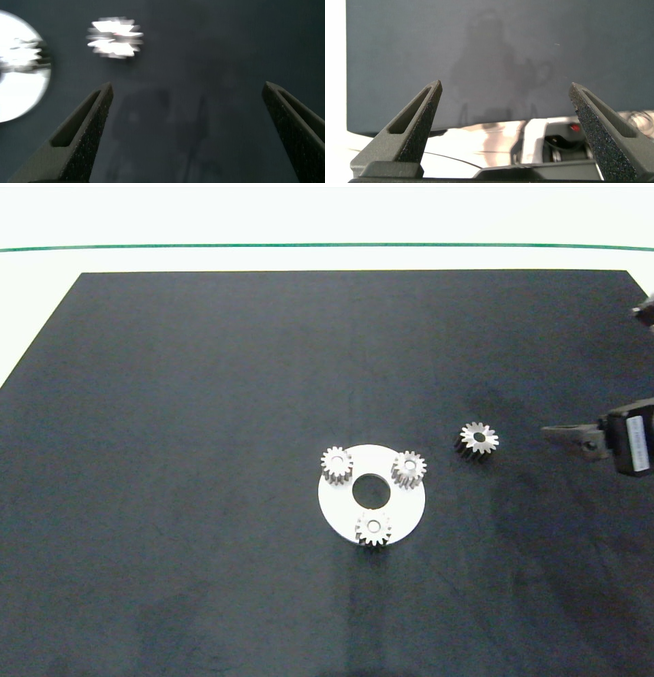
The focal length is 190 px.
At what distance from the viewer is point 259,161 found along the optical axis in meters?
0.273

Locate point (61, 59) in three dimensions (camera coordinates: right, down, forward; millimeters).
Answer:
(-129, -41, 251)

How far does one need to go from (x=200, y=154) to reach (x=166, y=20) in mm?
190

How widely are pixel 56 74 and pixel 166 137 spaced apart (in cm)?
16.4

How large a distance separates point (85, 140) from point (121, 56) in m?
0.170

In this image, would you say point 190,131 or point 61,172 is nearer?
point 61,172

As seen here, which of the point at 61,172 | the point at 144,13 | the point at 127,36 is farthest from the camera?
the point at 144,13

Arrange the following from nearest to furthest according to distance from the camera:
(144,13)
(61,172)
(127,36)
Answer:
(61,172) → (127,36) → (144,13)

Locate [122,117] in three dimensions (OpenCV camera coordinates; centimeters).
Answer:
(-5.3, 3.4, 25.9)

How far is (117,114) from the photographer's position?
0.847 feet

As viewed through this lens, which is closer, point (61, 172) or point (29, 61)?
point (61, 172)

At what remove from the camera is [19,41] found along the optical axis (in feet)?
0.790

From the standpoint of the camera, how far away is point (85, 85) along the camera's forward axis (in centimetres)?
25.4

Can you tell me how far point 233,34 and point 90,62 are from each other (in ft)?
0.649

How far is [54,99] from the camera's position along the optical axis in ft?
0.824

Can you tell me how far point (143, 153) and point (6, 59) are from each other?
0.678 feet

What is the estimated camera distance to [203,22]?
264 mm

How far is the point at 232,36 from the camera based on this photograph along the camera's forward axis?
268mm

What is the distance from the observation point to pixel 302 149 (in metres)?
0.082

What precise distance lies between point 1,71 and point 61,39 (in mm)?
82

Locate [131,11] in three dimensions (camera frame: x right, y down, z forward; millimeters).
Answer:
(-40, -105, 256)

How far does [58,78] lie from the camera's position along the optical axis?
0.251 meters

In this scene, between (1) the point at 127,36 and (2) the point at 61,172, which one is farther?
(1) the point at 127,36
